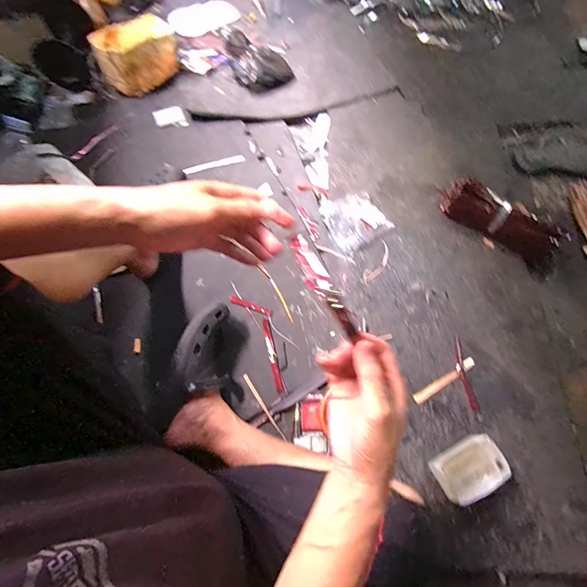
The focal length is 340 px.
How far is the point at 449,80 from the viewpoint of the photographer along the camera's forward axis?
1.00 metres

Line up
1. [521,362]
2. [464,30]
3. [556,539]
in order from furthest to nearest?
[464,30], [521,362], [556,539]

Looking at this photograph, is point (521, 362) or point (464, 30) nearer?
point (521, 362)

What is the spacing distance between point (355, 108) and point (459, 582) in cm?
105.1

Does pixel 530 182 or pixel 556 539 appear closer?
pixel 556 539

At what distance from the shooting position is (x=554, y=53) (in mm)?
1047

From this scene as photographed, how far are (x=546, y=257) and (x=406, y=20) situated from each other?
90.0 cm

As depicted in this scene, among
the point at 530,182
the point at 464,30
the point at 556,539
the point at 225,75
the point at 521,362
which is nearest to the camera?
the point at 556,539

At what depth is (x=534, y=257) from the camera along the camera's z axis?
29.21 inches

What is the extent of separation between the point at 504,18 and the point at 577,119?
1.456 feet

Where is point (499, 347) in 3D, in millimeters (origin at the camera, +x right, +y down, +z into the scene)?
(400, 105, 651)

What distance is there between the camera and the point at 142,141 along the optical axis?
847mm

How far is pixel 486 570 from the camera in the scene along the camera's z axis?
0.53 metres

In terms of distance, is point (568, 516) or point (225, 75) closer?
point (568, 516)

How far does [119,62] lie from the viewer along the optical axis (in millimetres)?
822

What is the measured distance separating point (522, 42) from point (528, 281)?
0.89 m

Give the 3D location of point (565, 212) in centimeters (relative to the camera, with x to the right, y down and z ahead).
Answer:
(64.5, -19.2, 79.4)

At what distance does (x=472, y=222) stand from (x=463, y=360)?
1.046 feet

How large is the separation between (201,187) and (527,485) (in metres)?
0.68

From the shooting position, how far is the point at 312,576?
0.31 m

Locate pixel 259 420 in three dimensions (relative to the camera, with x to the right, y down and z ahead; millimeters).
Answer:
(-64, 237, 626)

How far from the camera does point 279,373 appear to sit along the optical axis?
0.65m

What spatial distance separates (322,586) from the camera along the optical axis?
12.00 inches
